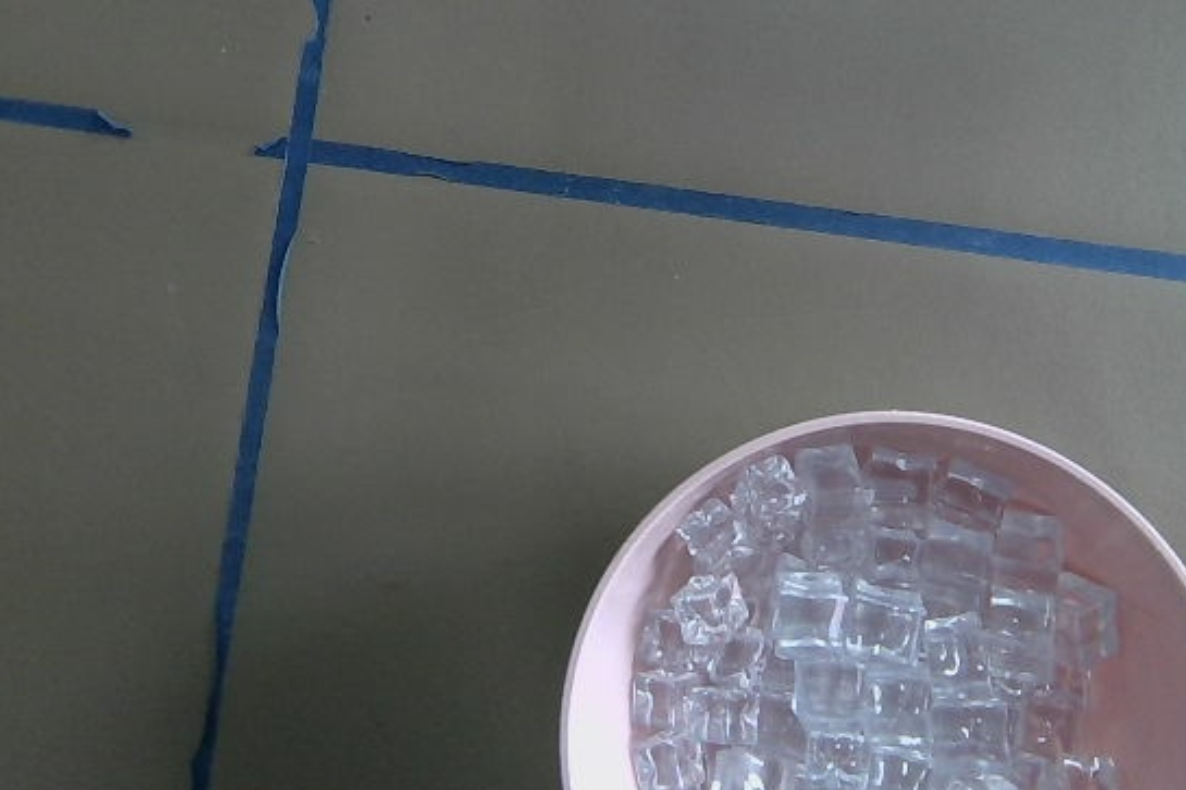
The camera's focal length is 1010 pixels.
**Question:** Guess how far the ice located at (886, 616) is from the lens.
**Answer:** Around 343 millimeters.

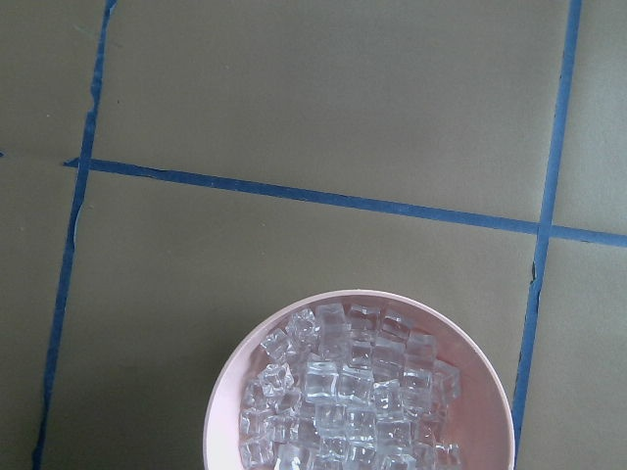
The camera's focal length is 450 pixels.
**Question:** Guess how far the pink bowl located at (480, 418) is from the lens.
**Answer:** Around 322 millimeters.

